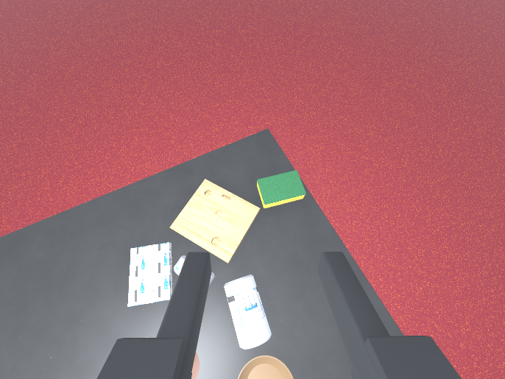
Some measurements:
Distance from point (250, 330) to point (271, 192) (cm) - 29.9 centimetres
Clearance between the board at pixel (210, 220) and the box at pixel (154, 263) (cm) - 2.9 centimetres
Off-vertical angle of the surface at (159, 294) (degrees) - 90°
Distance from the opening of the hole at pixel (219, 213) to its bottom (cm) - 0.4 centimetres
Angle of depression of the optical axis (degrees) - 66°
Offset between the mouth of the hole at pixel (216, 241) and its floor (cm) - 1.0 centimetres
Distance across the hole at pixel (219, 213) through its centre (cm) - 1.6 centimetres
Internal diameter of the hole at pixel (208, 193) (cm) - 1.9 centimetres
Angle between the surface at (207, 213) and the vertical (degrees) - 90°
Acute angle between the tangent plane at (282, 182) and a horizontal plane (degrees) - 0°
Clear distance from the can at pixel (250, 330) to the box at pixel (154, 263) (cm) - 12.2 centimetres
